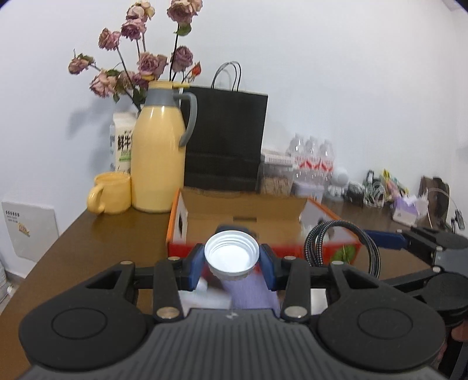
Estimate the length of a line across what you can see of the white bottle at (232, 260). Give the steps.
Physical span ≈ 3.4 cm
Edge pixels: (230, 230), (234, 280)
Span in pixels = √((234 − 230)² + (280 − 230)²) = 50 px
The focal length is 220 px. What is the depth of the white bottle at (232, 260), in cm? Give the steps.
Distance = focal length × physical span ÷ span in pixels = 220 × 3.4 ÷ 50 = 15.0 cm
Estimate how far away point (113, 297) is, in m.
0.062
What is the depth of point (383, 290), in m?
0.061
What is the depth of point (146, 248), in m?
0.368
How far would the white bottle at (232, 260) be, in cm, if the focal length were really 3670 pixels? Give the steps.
Distance = focal length × physical span ÷ span in pixels = 3670 × 3.4 ÷ 50 = 249.6 cm
